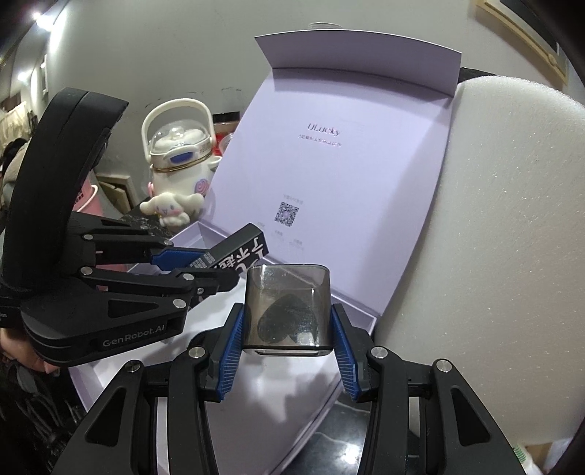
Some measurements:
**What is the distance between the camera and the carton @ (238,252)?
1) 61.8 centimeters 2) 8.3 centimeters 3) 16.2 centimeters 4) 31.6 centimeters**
3)

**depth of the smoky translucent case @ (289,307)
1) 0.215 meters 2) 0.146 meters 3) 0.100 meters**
3)

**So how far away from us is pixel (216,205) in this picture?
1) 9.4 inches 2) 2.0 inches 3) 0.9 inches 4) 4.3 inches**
1)

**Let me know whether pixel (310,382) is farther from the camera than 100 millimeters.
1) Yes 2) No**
1)

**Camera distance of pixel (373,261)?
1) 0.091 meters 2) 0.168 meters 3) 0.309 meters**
2)

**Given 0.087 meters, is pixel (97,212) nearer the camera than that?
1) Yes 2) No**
2)

